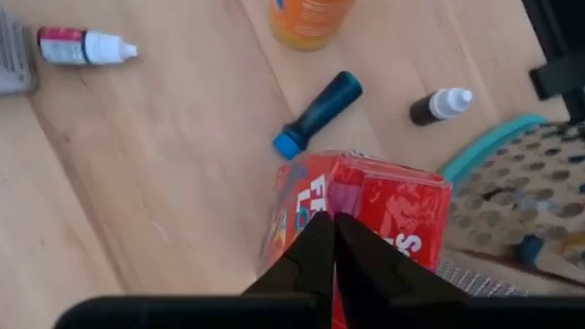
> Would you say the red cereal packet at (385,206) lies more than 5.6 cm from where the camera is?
Yes.
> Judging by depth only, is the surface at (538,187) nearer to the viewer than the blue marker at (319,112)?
Yes.
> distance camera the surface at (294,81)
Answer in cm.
22.0 cm.
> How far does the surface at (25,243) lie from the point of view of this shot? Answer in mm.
194 mm.
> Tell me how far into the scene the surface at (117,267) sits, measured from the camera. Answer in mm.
201 mm.
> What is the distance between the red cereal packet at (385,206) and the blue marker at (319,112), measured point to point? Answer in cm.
11.3 cm.
